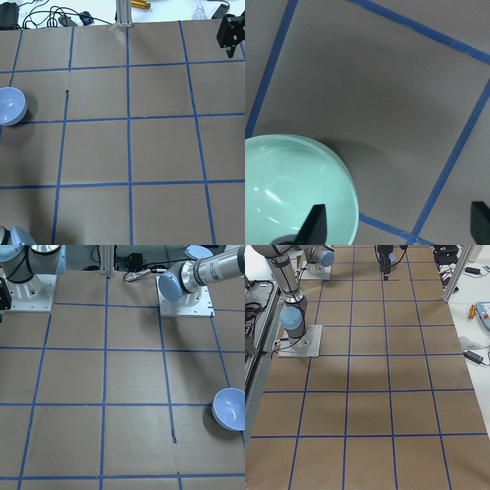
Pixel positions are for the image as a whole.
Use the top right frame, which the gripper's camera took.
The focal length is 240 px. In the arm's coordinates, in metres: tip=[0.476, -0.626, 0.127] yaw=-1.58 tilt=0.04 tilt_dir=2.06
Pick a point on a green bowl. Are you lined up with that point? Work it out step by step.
Green bowl: at (275, 194)
Going straight down, the gripper lands at: (393, 158)
Offset right in the image ≈ -0.140 m
Offset up in the image ≈ -0.037 m
Image right, in the arm's axes = (cos(yaw), sin(yaw)) = (cos(-1.58), sin(-1.58)) = (-0.009, -1.000)
Image up, in the arm's axes = (-sin(yaw), cos(yaw)) = (1.000, -0.009)
Move = offset right * image right + offset up * image up = -0.140 * (-0.009, -1.000) + (-0.037) * (1.000, -0.009) = (-0.036, 0.140) m
New position = tip + move = (0.476, -0.626) + (-0.036, 0.140) = (0.440, -0.486) m
Length of the move = sqrt((-0.036)^2 + 0.140^2) = 0.145 m
Lined up (within 0.02 m)? 0.145 >= 0.02, so no
